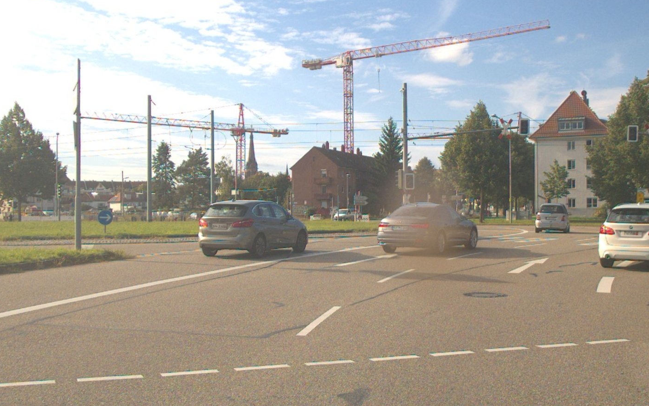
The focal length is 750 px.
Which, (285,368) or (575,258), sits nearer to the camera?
(285,368)

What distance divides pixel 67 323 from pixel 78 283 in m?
4.85

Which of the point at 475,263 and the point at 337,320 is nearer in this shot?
the point at 337,320

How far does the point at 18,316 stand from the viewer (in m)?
10.0

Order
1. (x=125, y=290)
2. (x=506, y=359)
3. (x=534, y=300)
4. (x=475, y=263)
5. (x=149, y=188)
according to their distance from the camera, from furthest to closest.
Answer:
(x=149, y=188), (x=475, y=263), (x=125, y=290), (x=534, y=300), (x=506, y=359)

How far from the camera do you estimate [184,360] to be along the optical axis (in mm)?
7348

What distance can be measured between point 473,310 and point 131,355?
5308 mm

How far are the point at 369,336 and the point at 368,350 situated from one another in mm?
777

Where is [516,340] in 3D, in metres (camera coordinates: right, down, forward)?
(2.21, 1.50, 8.52)

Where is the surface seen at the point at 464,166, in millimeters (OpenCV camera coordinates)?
(14311, -3526, 76260)

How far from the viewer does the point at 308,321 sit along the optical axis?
9914mm

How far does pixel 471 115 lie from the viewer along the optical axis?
78.5m

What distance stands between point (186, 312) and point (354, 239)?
18.7 m

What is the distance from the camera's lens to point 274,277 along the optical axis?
15598mm

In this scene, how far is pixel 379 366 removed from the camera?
712 cm

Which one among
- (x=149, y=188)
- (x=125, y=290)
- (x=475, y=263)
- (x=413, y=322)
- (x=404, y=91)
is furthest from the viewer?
(x=149, y=188)

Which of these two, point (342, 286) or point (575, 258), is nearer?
point (342, 286)

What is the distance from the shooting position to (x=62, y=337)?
27.7 feet

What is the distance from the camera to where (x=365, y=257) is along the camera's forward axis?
20.8 metres

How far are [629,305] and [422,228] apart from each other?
33.1 ft

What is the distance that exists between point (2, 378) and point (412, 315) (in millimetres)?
5638

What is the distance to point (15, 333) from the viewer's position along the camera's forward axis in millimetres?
8645

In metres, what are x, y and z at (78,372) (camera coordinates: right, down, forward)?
(-2.20, 1.44, 6.72)
